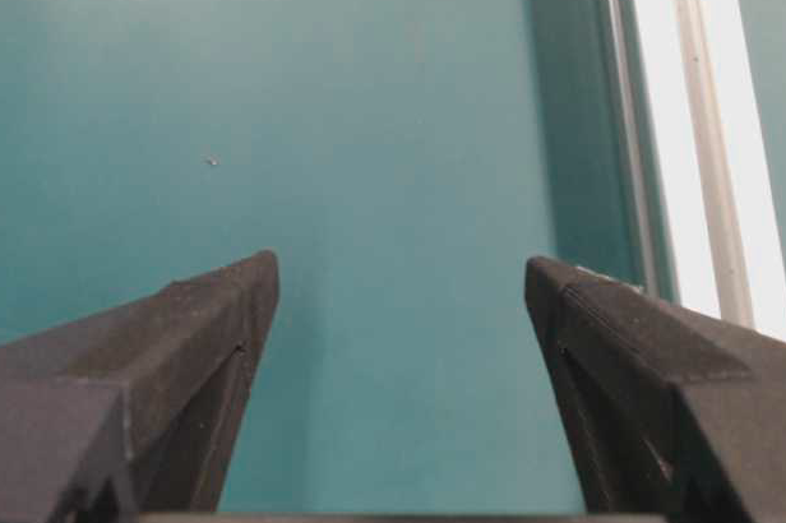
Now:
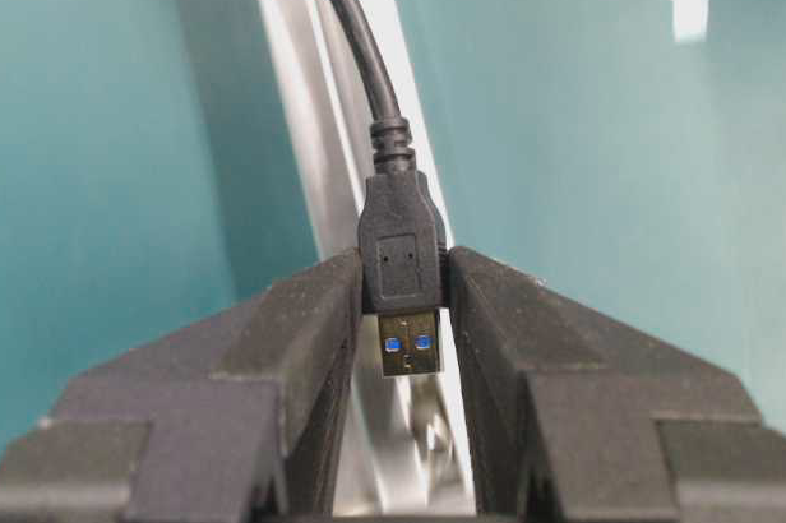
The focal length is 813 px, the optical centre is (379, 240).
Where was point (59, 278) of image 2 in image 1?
[419, 397]
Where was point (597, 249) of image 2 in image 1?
out of view
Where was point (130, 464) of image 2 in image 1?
on the gripper
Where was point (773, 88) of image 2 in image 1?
out of view
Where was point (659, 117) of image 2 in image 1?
out of view
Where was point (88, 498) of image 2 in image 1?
moved
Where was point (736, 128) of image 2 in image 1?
out of view
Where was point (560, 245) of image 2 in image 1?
out of view
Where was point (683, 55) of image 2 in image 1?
out of view
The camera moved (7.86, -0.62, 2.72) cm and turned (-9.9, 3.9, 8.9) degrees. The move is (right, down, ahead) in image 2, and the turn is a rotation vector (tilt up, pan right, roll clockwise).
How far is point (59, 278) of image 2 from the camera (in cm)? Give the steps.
In image 1: (419, 397)
Lens distortion: small
With the camera's turn undone = (419, 397) rotated by (9.9, -3.9, -8.9) degrees = (376, 251)
Parallax in x = 376 − 59 = 317 px
Pixels from centre = 376 − 379 = -3 px
Depth = (focal length × move right − pixels from centre × move ahead) ÷ parallax = (813 × 7.86 − (-3) × 2.72) ÷ 317 = (6390.18 − (-8.16)) ÷ 317 = 6398.34 ÷ 317 = 20.2 cm
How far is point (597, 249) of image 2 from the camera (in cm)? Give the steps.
In image 1: out of view, so can't triangulate
Estimated depth ≈ 21.2 cm
